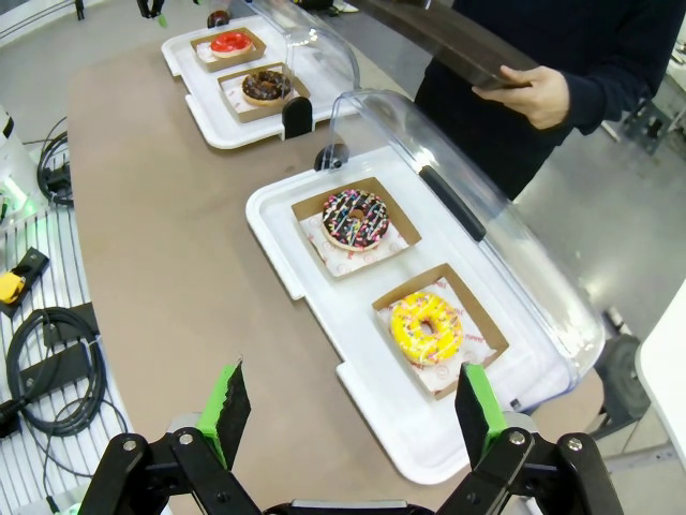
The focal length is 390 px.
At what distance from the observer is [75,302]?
59.4 cm

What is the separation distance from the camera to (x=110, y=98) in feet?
2.188

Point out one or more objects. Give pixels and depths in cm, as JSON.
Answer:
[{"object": "yellow donut", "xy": [428, 327], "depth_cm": 46.7}]

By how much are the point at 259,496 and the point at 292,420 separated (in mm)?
98

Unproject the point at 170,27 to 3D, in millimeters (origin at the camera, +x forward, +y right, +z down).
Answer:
(2400, -1333, -1846)

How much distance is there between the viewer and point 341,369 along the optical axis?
43.5cm

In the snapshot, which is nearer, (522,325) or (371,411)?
(371,411)

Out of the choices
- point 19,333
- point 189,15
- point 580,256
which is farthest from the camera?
point 189,15

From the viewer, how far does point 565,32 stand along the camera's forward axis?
1.497 feet

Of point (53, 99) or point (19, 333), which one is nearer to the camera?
point (19, 333)

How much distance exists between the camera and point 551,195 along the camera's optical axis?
1974 millimetres

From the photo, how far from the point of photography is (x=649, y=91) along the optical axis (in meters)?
0.440

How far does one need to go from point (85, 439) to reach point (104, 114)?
61.0cm

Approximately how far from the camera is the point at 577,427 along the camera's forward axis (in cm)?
44.8

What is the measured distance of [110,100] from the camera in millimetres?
663

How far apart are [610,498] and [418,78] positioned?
268.7cm

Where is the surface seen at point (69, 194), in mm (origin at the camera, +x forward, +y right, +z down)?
(691, -600, -155)

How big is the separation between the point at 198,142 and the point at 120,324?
1.118 ft
